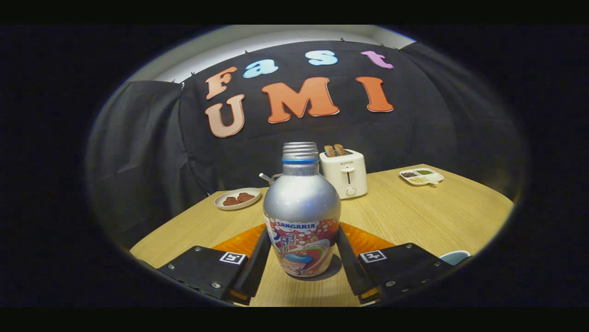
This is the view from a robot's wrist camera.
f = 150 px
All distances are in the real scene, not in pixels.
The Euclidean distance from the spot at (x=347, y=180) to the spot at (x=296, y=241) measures 31 cm.
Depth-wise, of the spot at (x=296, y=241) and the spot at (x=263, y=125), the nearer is the spot at (x=296, y=241).
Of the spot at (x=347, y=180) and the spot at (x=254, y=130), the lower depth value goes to the spot at (x=347, y=180).
